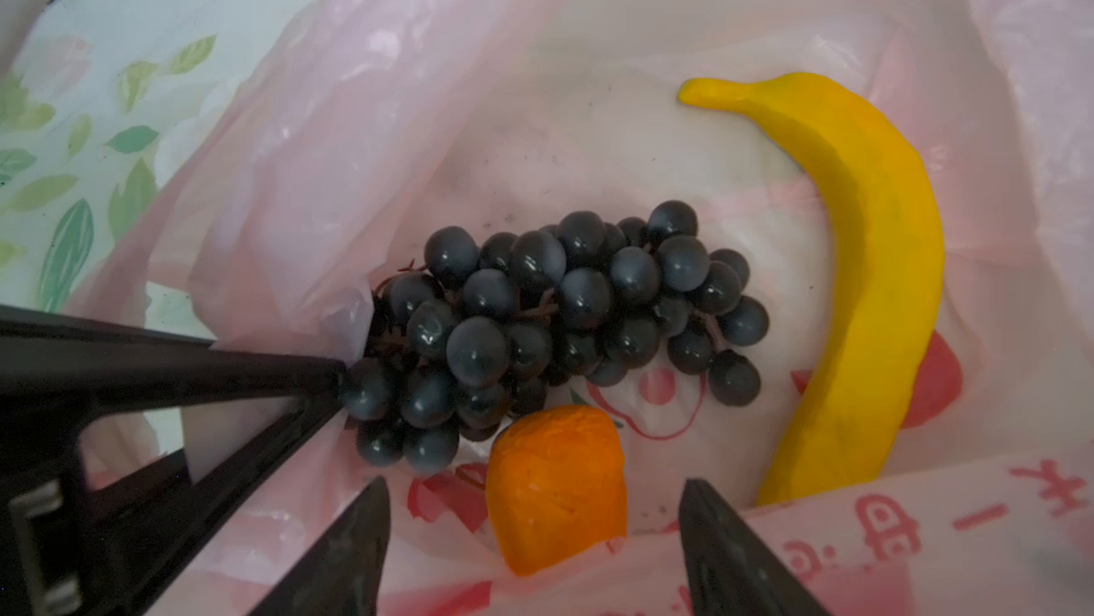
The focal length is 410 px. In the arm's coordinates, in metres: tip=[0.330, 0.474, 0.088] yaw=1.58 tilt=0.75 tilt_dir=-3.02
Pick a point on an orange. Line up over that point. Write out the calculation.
Orange: pixel (554, 470)
Going straight down, the gripper lands at: (539, 487)
Gap right in the picture ≈ 0.004 m
Gap up in the picture ≈ 0.004 m
Picture right, in the arm's axes = (cos(yaw), sin(yaw)) = (cos(1.58), sin(1.58)) = (-0.009, 1.000)
Picture up, in the arm's axes = (-sin(yaw), cos(yaw)) = (-1.000, -0.009)
Move = gap right * picture right + gap up * picture up = 0.004 * (-0.009, 1.000) + 0.004 * (-1.000, -0.009) = (-0.004, 0.004) m
New position = tip + move = (0.330, 0.474) + (-0.004, 0.004) = (0.326, 0.478) m
Length of the move = sqrt((-0.004)^2 + 0.004^2) = 0.006 m
Lined up to begin with (within 0.02 m)? 0.006 < 0.02, so yes
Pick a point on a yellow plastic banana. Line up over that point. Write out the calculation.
Yellow plastic banana: pixel (866, 170)
Going straight down, the gripper lands at: (539, 487)
Gap right in the picture ≈ 0.122 m
Gap up in the picture ≈ 0.099 m
Picture right, in the arm's axes = (cos(yaw), sin(yaw)) = (cos(1.58), sin(1.58)) = (-0.009, 1.000)
Picture up, in the arm's axes = (-sin(yaw), cos(yaw)) = (-1.000, -0.009)
Move = gap right * picture right + gap up * picture up = 0.122 * (-0.009, 1.000) + 0.099 * (-1.000, -0.009) = (-0.100, 0.121) m
New position = tip + move = (0.330, 0.474) + (-0.100, 0.121) = (0.230, 0.595) m
Length of the move = sqrt((-0.100)^2 + 0.121^2) = 0.157 m
Lined up to begin with (within 0.02 m)? 0.157 >= 0.02, so no
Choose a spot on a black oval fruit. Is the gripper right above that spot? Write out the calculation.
Black oval fruit: pixel (735, 380)
Going straight down, the gripper lands at: (539, 487)
Gap right in the picture ≈ 0.068 m
Gap up in the picture ≈ 0.027 m
Picture right, in the arm's axes = (cos(yaw), sin(yaw)) = (cos(1.58), sin(1.58)) = (-0.009, 1.000)
Picture up, in the arm's axes = (-sin(yaw), cos(yaw)) = (-1.000, -0.009)
Move = gap right * picture right + gap up * picture up = 0.068 * (-0.009, 1.000) + 0.027 * (-1.000, -0.009) = (-0.028, 0.068) m
New position = tip + move = (0.330, 0.474) + (-0.028, 0.068) = (0.302, 0.542) m
Length of the move = sqrt((-0.028)^2 + 0.068^2) = 0.074 m
Lined up (within 0.02 m)? 0.074 >= 0.02, so no
